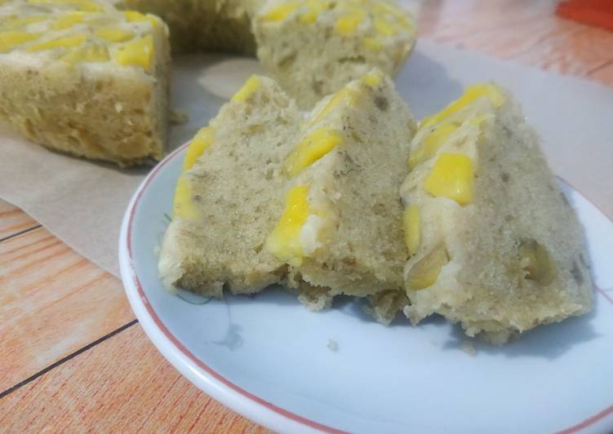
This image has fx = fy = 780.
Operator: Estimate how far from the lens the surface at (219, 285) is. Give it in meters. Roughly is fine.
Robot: I'd estimate 0.21 m.
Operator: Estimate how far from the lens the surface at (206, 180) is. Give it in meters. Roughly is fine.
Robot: I'd estimate 0.23 m.
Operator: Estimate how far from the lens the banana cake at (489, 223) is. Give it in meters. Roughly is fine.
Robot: I'd estimate 0.21 m.
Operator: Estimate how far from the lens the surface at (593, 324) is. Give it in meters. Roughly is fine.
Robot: I'd estimate 0.21 m.
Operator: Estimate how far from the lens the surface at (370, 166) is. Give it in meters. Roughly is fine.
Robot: I'd estimate 0.23 m.
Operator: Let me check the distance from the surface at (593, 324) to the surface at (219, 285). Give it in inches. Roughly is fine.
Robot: approx 4 in
